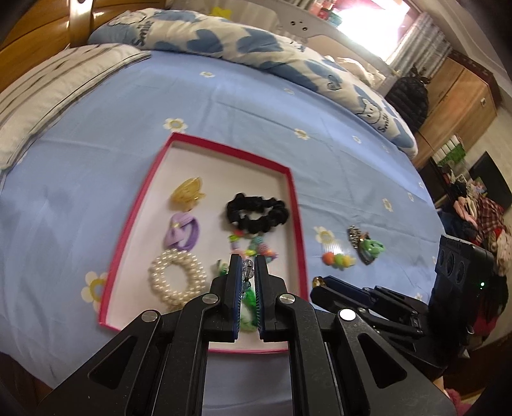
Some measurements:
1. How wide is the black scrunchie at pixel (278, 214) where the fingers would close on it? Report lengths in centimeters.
8.4 centimeters
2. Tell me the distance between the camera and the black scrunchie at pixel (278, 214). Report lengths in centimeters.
26.7 centimeters
